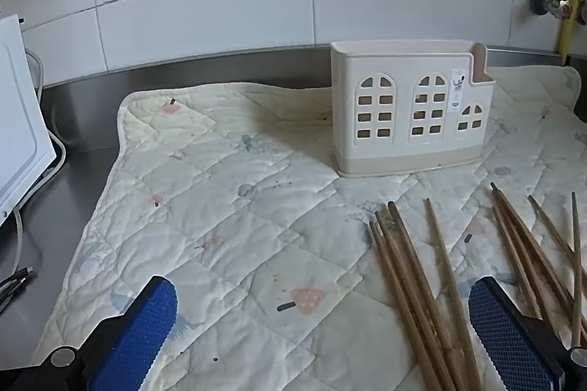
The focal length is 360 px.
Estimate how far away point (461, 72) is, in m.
0.367
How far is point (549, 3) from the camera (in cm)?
45.4
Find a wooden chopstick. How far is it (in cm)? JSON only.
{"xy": [458, 311], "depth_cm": 25.2}
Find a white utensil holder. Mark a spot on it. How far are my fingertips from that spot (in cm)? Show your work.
Where the fingertips would meet: at (322, 272), depth ≈ 13.1 cm
White utensil holder: at (412, 104), depth ≈ 37.7 cm
Forward = object depth - fingertip depth = 37.7 - 13.1 = 24.6 cm
Right of the fingertips ≈ 9.6 cm
Down from the fingertips ≈ -11.4 cm
Straight-line distance = sqrt(forward^2 + right^2 + down^2) = sqrt(24.6^2 + 9.6^2 + (-11.4)^2) = 28.8 cm
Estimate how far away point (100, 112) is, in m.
0.497
